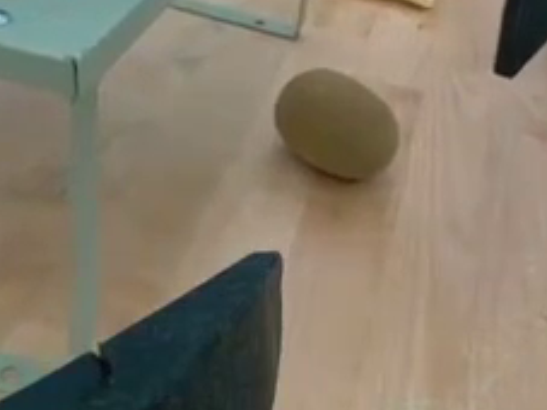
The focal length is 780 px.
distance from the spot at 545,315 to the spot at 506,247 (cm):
4.7
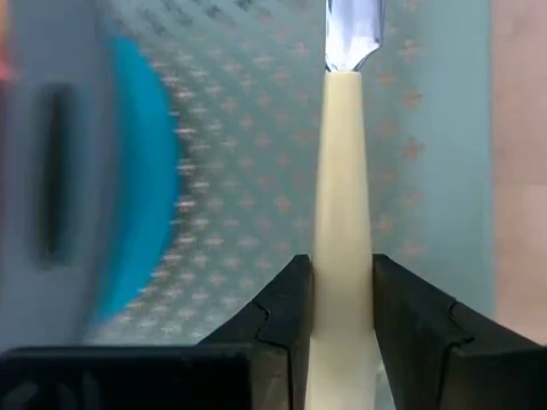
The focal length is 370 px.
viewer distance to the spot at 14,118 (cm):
8.9
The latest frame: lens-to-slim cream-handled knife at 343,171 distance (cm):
9.7
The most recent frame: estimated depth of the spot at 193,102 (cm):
16.4
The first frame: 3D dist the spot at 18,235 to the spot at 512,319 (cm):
23.4
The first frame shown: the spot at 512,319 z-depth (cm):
37.0
